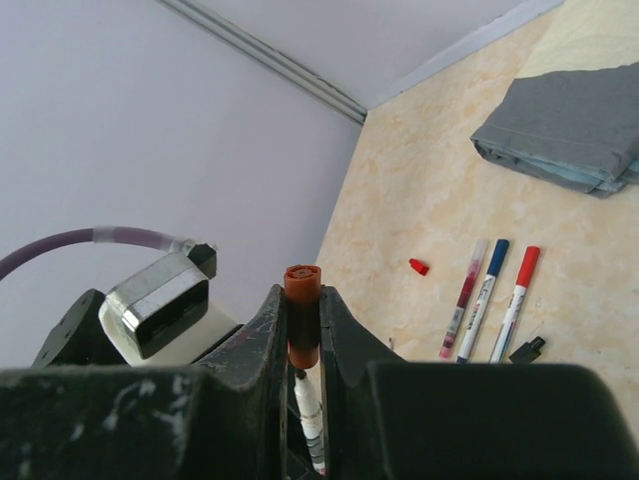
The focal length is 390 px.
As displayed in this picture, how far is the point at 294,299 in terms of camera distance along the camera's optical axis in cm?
12.8

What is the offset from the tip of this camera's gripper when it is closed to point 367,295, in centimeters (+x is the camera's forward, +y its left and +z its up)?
(46.5, -8.0, -6.2)

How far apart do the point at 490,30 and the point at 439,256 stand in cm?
36.9

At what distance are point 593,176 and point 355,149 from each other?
0.567 metres

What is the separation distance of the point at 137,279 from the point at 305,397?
9.3 centimetres

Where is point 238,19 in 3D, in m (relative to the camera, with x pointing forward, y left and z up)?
(0.795, 0.166, 0.458)

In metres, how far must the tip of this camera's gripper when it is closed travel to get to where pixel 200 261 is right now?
0.076

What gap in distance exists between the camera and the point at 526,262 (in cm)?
38.6

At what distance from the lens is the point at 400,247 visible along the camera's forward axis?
58.8cm

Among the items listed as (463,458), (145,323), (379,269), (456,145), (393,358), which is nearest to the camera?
(463,458)

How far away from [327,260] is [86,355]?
568mm

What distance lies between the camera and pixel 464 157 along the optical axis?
1.774 feet

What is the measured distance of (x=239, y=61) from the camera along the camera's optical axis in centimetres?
83.2

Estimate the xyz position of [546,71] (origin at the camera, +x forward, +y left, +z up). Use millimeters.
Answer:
(435, -256, 193)

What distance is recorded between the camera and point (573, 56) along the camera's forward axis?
406 mm

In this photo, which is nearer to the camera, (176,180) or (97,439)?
(97,439)

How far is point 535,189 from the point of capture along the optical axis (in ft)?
1.379

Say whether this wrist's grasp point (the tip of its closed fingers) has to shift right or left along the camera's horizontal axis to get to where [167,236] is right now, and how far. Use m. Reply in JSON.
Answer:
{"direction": "left", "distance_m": 0.080}

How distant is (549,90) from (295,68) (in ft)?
1.916

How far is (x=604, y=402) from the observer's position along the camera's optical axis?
0.107 feet

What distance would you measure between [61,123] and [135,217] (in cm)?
20.2

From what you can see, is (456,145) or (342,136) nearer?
(456,145)

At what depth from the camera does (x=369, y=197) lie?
72.9 cm

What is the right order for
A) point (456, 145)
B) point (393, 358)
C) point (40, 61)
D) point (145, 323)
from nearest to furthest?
point (393, 358)
point (145, 323)
point (456, 145)
point (40, 61)

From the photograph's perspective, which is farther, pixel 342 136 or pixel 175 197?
pixel 342 136

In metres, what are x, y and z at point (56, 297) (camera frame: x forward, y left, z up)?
(0.677, 0.460, -0.095)

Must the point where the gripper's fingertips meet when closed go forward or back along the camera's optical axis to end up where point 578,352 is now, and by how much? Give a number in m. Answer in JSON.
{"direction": "forward", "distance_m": 0.173}
